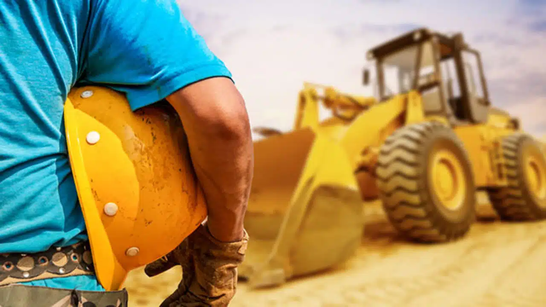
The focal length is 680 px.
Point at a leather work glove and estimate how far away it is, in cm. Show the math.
Pixel: (202, 270)
Edge pixels: (159, 306), (248, 241)
Span in the image = √((248 − 159)² + (306 − 241)²) = 110 px
Physical span ≈ 16.5 cm
Distance from the camera = focal length × physical span / span in the image = 680 × 16.5 / 110 = 102.0 cm
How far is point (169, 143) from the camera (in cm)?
91.5
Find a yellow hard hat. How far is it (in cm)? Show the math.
Pixel: (130, 180)
Edge pixels: (108, 89), (149, 262)
Span in the image = √((149 − 108)² + (262 − 89)²) = 178 px
Physical span ≈ 23.4 cm
Distance from the camera = focal length × physical span / span in the image = 680 × 23.4 / 178 = 89.4 cm
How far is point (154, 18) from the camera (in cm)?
87.7
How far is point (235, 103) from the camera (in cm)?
88.0
